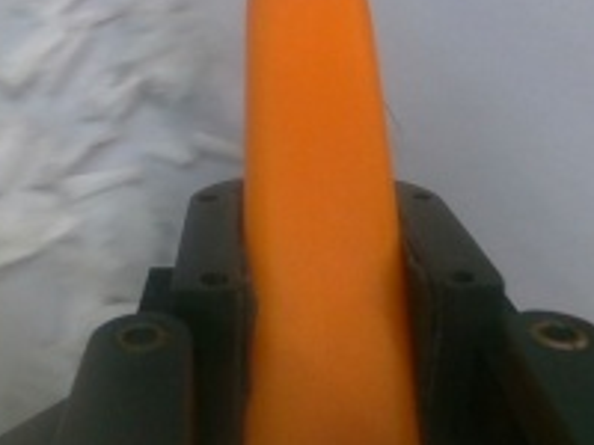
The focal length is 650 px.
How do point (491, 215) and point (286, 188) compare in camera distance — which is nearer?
point (286, 188)

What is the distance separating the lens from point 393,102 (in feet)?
0.600

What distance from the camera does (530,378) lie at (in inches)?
2.59

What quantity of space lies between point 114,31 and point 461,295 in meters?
0.138

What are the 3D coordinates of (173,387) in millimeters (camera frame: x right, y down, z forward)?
(-12, 16, 62)

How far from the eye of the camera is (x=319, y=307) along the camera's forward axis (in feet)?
0.275

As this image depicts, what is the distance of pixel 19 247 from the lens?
0.150 m

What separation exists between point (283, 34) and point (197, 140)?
7.8cm

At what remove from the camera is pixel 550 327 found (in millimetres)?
74

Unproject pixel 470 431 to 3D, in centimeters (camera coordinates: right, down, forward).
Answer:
(2.1, 2.5, 8.0)

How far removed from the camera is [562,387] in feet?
0.208

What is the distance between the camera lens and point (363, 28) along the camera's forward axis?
3.88 inches

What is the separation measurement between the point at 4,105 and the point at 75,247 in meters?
0.045

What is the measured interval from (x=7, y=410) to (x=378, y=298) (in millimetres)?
95

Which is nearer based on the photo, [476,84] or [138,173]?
[138,173]

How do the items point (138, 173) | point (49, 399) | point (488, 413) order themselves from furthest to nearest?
1. point (138, 173)
2. point (49, 399)
3. point (488, 413)

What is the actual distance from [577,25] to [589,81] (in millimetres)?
21

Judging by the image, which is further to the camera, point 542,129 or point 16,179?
point 542,129

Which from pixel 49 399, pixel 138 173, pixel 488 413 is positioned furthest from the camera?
pixel 138 173

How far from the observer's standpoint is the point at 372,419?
0.078m

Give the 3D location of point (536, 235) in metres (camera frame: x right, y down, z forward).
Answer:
(0.062, 0.003, 0.174)

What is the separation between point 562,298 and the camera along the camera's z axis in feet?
0.551

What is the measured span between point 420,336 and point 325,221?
0.063ft
